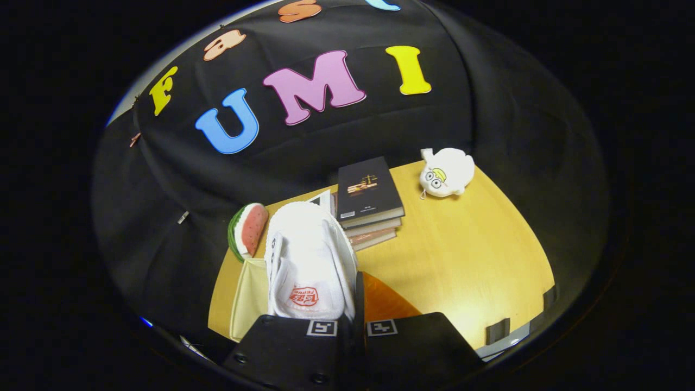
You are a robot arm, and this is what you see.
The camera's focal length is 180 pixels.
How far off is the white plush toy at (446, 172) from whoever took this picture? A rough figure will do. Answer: Approx. 46 cm.
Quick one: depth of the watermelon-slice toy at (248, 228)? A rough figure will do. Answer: Approx. 61 cm.
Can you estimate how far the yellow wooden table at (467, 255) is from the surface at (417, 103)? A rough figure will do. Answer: Approx. 71 cm.
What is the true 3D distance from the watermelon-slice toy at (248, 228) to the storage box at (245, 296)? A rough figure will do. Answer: Approx. 36 cm.
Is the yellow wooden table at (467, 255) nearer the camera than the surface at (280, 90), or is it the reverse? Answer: The yellow wooden table at (467, 255).
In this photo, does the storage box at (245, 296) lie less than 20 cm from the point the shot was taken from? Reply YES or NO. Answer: NO.
